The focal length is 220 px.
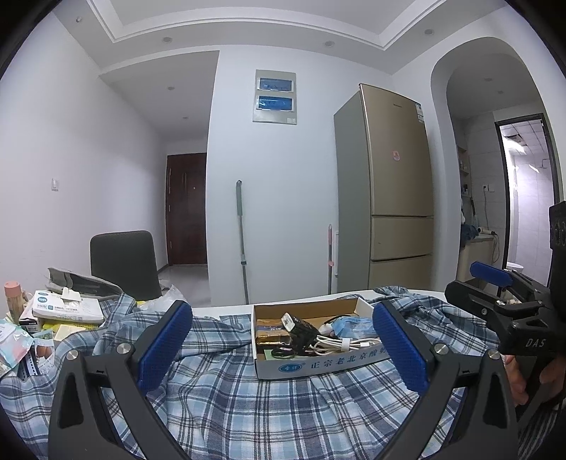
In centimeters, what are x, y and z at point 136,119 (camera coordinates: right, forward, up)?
(-200.1, 213.3, 162.5)

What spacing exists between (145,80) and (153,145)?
1589 mm

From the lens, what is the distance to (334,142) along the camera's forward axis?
5.030 ft

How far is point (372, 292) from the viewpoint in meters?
0.62

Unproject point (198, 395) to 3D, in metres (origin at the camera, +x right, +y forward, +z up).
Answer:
(-0.102, 0.200, -0.191)

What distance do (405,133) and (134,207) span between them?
3135mm

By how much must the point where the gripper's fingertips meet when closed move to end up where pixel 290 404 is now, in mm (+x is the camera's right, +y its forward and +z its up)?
(10, 83, -171)

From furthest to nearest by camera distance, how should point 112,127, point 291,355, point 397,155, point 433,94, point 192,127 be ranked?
1. point 192,127
2. point 112,127
3. point 433,94
4. point 397,155
5. point 291,355

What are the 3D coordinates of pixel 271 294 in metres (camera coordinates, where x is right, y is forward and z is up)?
(-0.081, 1.549, -0.408)

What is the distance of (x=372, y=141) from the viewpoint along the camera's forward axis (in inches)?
41.76

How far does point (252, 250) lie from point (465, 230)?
70.47 inches

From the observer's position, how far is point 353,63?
149.2 cm

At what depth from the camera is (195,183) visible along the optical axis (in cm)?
377.8

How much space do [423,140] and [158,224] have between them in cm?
389.2

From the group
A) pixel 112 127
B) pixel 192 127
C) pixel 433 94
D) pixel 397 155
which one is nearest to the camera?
pixel 397 155

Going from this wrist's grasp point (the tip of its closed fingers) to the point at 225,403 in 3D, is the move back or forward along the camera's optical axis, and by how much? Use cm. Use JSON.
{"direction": "forward", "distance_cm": 7.7}

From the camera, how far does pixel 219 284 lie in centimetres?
147.5

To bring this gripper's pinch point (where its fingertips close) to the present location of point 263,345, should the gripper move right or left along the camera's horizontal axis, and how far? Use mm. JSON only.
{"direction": "left", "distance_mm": 30}

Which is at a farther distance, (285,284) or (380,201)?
(285,284)

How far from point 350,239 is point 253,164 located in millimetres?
838

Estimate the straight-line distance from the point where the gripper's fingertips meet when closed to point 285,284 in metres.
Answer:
1.46

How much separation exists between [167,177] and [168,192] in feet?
1.01

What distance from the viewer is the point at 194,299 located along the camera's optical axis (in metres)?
2.39

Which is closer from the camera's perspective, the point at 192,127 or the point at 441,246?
the point at 441,246

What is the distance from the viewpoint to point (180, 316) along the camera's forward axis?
0.10 metres

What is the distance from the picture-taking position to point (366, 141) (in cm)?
109.2

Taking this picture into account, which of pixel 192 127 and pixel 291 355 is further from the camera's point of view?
pixel 192 127
